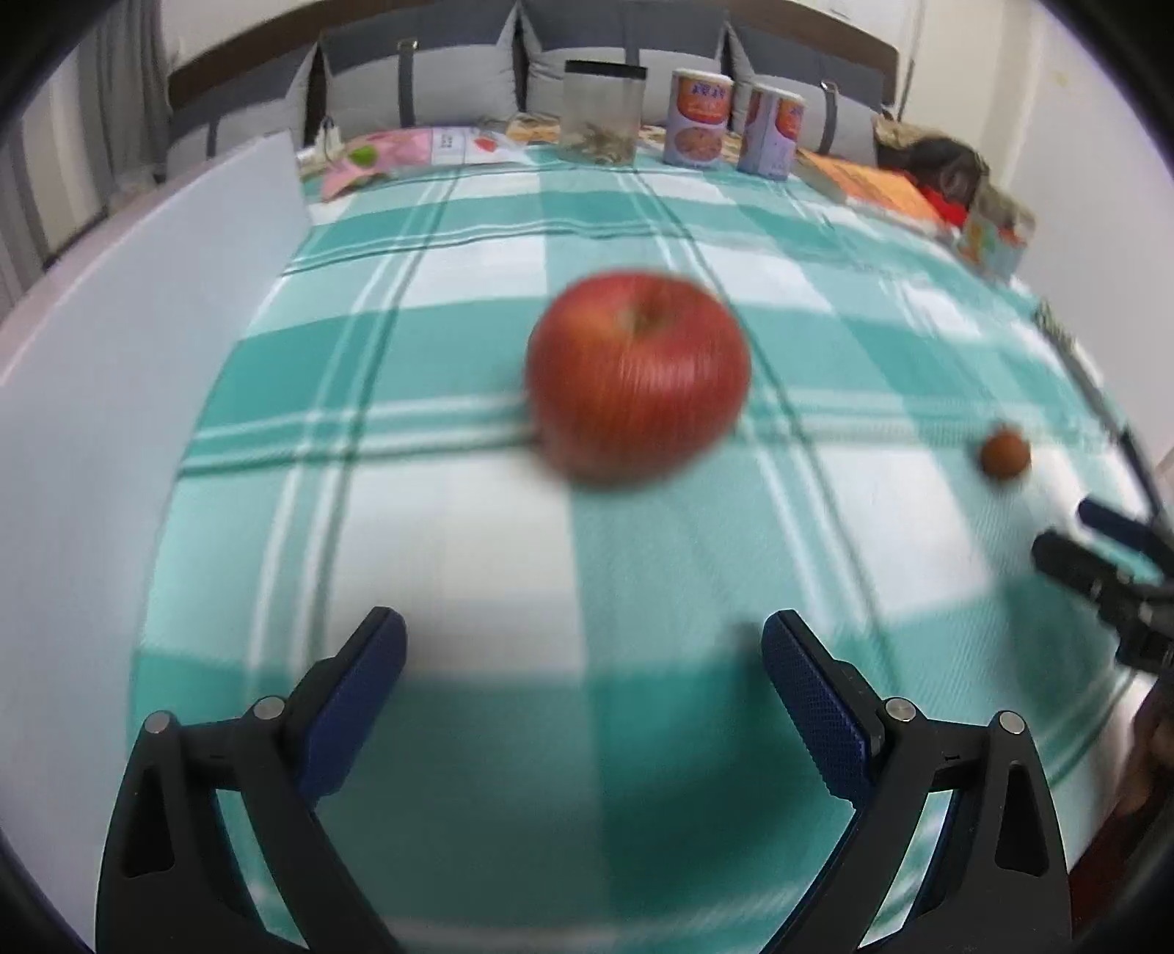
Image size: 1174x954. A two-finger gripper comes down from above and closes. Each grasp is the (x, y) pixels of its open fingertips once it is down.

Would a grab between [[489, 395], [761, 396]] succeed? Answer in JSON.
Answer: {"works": true}

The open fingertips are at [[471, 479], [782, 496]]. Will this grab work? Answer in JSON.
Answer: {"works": false, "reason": "slips"}

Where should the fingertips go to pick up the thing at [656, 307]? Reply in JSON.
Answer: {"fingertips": [[489, 391], [757, 388]]}

